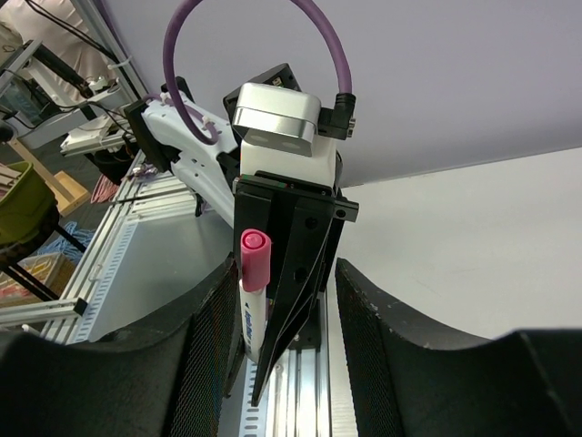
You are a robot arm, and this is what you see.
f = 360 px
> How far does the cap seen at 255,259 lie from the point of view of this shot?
142 mm
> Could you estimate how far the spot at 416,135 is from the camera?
735 mm
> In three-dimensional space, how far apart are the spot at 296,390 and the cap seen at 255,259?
439 mm
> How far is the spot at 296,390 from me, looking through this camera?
514 mm
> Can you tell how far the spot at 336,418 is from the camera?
476 mm
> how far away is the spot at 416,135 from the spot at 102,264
752 mm
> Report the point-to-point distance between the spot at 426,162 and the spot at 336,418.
554 mm
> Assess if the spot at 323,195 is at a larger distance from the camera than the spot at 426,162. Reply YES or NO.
NO
